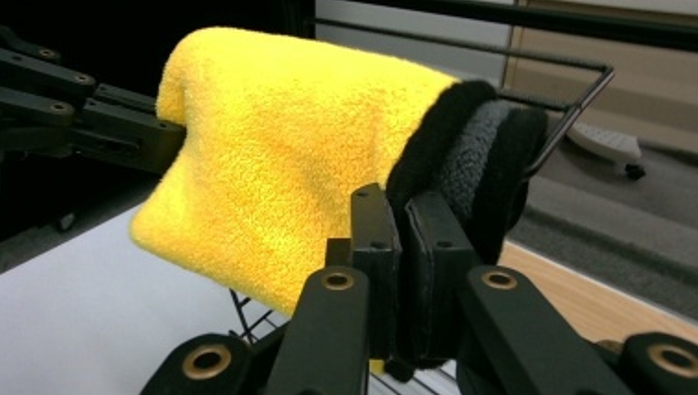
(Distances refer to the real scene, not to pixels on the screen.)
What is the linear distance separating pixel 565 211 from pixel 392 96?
1472mm

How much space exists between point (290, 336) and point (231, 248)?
122mm

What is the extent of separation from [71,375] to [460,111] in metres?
0.410

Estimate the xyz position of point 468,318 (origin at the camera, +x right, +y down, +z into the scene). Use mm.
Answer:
(20, 21, 69)

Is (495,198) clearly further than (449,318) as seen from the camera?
Yes

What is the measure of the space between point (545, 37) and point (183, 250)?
1.326 m

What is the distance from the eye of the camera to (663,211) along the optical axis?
1.358 metres

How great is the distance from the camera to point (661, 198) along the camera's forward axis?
1.408 metres

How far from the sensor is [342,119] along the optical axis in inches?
5.72

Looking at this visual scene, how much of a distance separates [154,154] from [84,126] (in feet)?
0.092

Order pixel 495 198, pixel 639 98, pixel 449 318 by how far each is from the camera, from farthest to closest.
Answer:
pixel 639 98, pixel 495 198, pixel 449 318

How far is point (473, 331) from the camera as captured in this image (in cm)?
7.1

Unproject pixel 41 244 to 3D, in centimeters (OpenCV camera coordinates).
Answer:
(-105.0, 16.1, 138.7)

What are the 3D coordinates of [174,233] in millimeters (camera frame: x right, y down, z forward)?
(-77, 16, 178)

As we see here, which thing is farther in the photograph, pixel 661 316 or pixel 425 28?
pixel 425 28

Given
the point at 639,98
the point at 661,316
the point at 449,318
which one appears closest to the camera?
the point at 449,318

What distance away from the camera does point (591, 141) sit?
1562mm

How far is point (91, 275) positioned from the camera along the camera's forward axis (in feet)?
1.473

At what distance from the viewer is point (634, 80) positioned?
110.0cm

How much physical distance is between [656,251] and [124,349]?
4.734 ft

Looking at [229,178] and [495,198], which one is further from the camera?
[229,178]

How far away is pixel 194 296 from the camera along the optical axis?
0.422m

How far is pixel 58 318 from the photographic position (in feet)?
1.333
